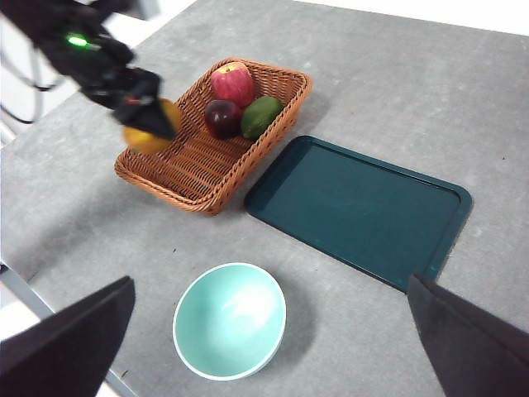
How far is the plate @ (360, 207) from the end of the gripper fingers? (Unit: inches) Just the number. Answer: 15.2
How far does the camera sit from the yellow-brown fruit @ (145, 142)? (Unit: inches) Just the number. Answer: 18.2
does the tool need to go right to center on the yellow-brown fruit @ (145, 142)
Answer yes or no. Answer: no
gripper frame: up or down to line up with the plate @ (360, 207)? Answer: down
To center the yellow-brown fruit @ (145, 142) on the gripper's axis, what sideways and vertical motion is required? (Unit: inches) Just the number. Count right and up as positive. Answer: [-6.1, -1.3]
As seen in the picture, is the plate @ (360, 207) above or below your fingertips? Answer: above
